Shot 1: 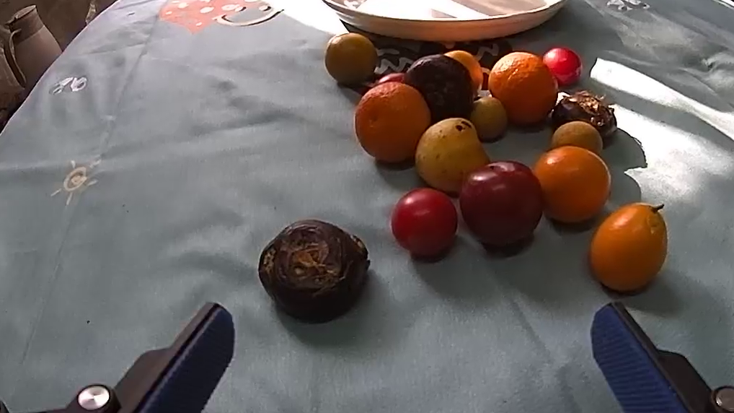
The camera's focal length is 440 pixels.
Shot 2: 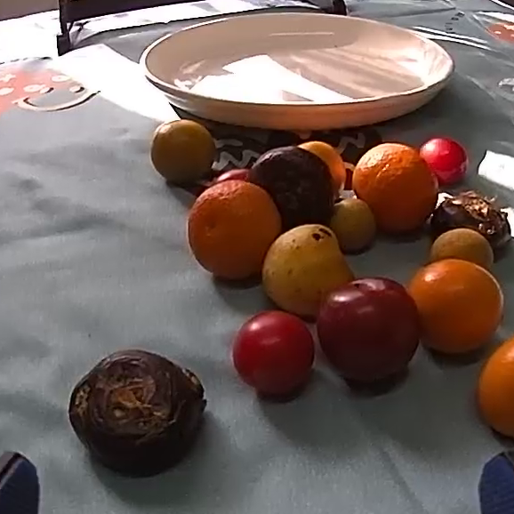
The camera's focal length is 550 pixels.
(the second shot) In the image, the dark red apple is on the right.
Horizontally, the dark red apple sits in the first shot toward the right.
